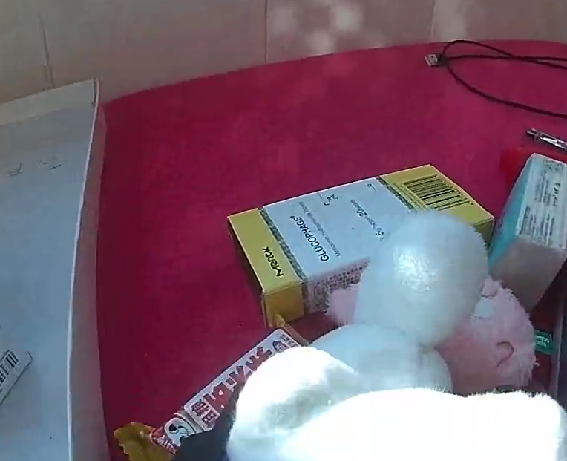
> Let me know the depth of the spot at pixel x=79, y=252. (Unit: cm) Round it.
18 centimetres
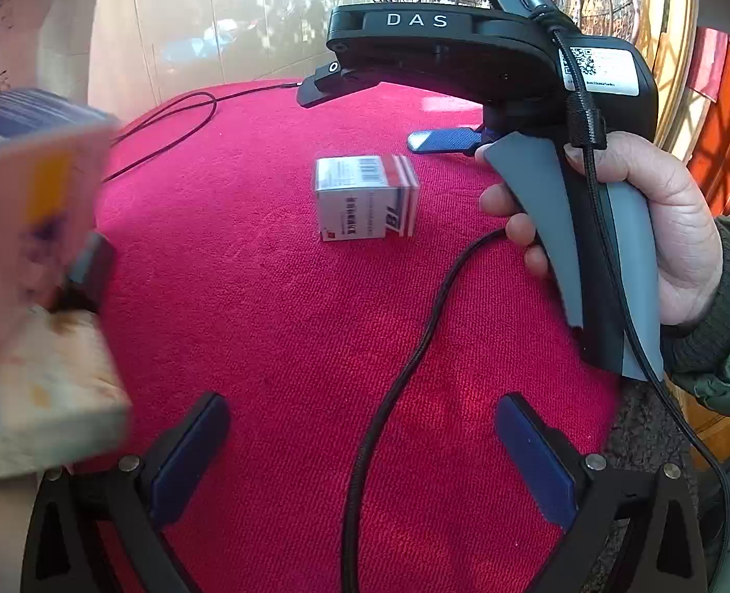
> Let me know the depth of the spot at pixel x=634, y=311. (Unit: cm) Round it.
9 centimetres
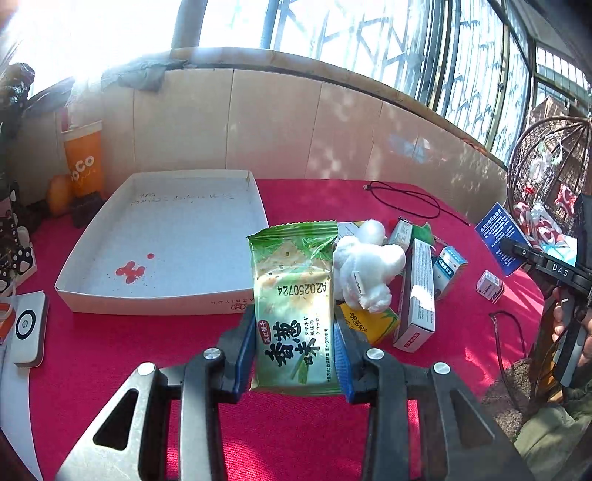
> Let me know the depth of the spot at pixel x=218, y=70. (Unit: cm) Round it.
32 centimetres
